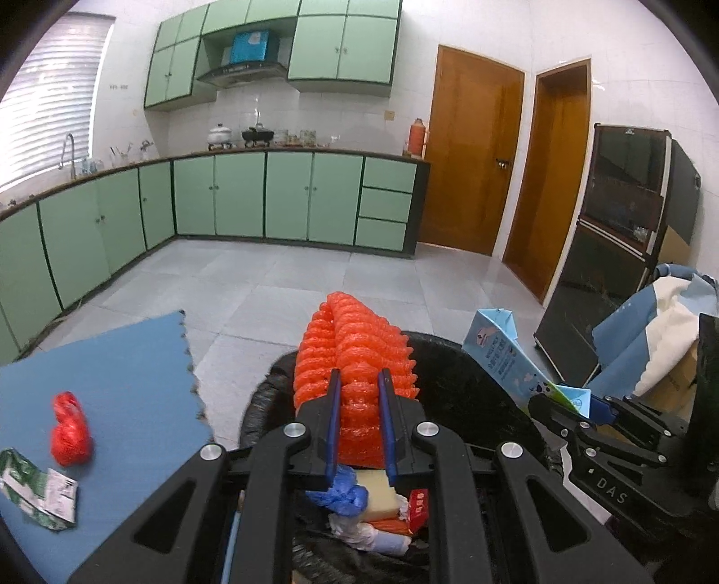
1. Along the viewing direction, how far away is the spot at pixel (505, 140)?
About 1.948 m from the camera.
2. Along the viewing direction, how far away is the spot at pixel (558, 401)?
About 0.151 m from the camera.
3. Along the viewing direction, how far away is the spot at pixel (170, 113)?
About 1.822 m from the camera.
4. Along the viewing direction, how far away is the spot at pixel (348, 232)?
About 1.996 m from the camera.
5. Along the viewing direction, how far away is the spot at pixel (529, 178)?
About 1.956 m from the camera.
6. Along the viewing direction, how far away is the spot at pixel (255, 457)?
About 0.061 m from the camera.
